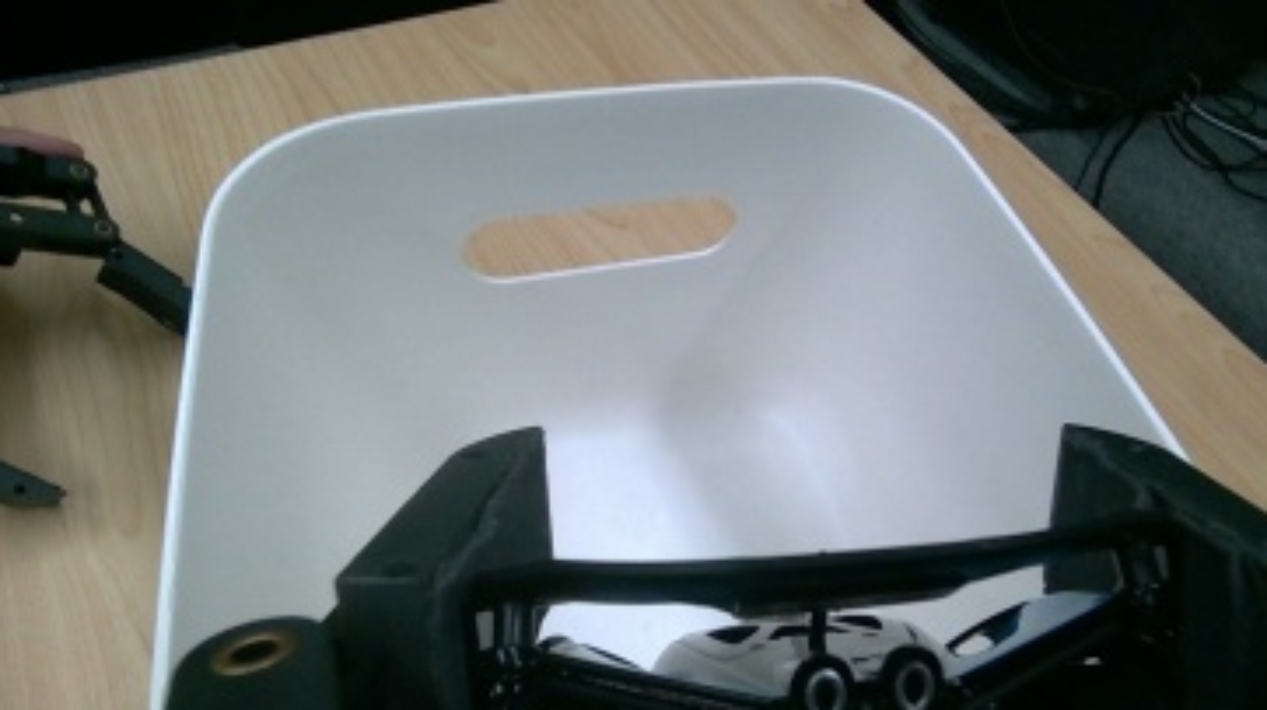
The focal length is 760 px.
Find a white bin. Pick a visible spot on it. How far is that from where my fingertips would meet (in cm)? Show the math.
Where the fingertips would meet: at (793, 463), depth ≈ 11.2 cm
White bin: at (904, 316), depth ≈ 23.2 cm
Ahead = object depth - fingertip depth = 23.2 - 11.2 = 12.0 cm
Right of the fingertips ≈ 4.3 cm
Down from the fingertips ≈ -3.8 cm
Straight-line distance = √(ahead² + right² + down²) = √(12.0² + 4.3² + (-3.8)²) = 13.3 cm
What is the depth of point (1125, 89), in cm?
141.1
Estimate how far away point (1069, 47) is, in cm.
141.6
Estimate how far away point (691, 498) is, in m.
0.292
